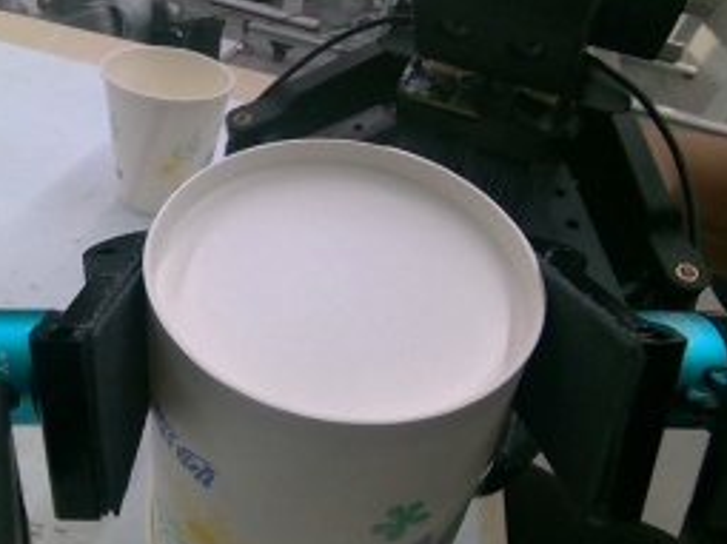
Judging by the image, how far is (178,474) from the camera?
89mm

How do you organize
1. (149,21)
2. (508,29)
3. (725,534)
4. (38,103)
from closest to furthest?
(725,534)
(508,29)
(38,103)
(149,21)

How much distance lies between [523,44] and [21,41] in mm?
529

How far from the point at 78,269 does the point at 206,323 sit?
0.258 m

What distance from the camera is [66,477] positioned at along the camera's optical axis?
0.074 metres

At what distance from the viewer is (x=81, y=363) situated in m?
0.069

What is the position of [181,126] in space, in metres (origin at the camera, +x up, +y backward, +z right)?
(0.077, -0.317, -0.096)

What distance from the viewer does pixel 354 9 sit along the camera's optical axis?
285.0 centimetres

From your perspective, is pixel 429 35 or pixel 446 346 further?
pixel 429 35

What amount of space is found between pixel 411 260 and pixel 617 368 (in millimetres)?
32

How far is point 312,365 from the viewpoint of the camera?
0.265 feet

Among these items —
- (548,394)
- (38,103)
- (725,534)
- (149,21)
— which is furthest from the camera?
(149,21)

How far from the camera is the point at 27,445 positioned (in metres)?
0.228

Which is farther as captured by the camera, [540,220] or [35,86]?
[35,86]

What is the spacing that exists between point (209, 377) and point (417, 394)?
0.026 m

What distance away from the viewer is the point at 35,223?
325 millimetres

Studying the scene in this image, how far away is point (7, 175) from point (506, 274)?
0.353 metres

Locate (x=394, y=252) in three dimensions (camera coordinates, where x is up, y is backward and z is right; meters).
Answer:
(0.003, -0.098, 0.004)

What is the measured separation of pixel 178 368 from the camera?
0.258 feet

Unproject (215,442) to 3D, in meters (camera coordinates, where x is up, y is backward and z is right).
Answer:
(-0.023, -0.080, -0.020)

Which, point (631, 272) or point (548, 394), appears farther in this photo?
point (631, 272)

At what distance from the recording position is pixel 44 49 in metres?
0.517
